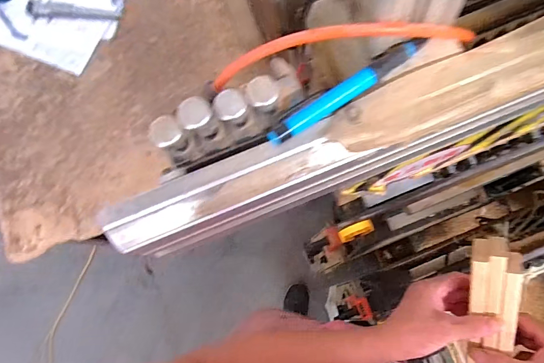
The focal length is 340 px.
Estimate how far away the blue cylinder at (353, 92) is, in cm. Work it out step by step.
Endpoints: (271, 140), (424, 40)
Actual span ≈ 12.0 cm
Span in pixels = √((424 - 271)² + (140 - 40)²) = 183 px
Distance from the camera = focal length × actual span / span in pixels = 340 × 12.0 / 183 = 22.3 cm
